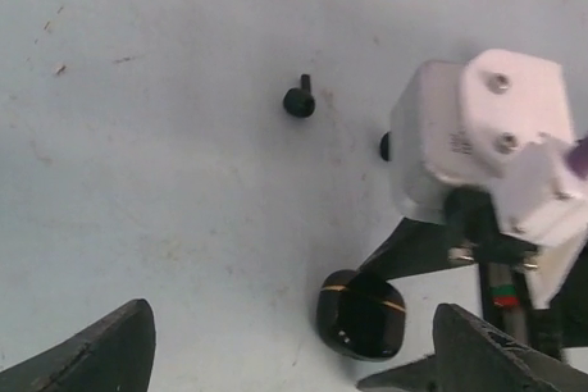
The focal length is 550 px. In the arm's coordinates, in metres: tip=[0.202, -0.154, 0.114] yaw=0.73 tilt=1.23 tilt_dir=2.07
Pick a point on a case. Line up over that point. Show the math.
Case: pixel (361, 315)
Spot straight below the gripper: (150, 353)
Gap right in the picture ≈ 0.102 m
Gap up in the picture ≈ 0.023 m
Picture right, in the arm's axes = (cos(yaw), sin(yaw)) = (cos(0.73), sin(0.73)) = (0.745, 0.667)
Picture up, in the arm's axes = (-sin(yaw), cos(yaw)) = (-0.667, 0.745)
Move = gap right · picture right + gap up · picture up = 0.102 · (0.745, 0.667) + 0.023 · (-0.667, 0.745) = (0.061, 0.085) m
Goal = tip + move = (0.202, -0.154) + (0.061, 0.085) = (0.263, -0.069) m
Length of the move = √(0.061² + 0.085²) = 0.105 m
Lined up before the move (within 0.02 m)? 0.105 ≥ 0.02, so no
